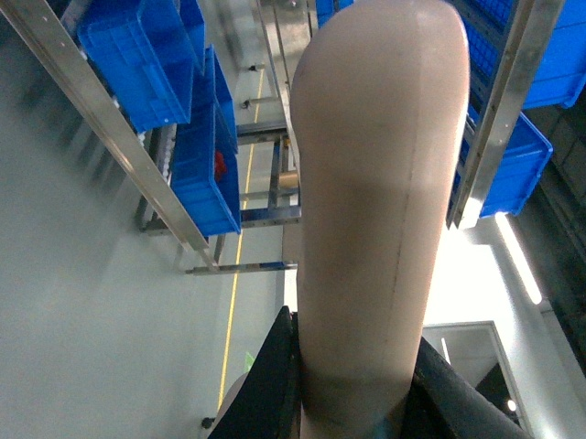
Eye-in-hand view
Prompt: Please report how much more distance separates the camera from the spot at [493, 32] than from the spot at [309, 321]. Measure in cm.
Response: 93.7 cm

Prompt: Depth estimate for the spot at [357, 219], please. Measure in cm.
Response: 6.2 cm

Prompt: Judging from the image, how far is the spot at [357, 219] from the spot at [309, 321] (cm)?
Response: 2.3 cm

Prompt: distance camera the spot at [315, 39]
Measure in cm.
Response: 6.1 cm

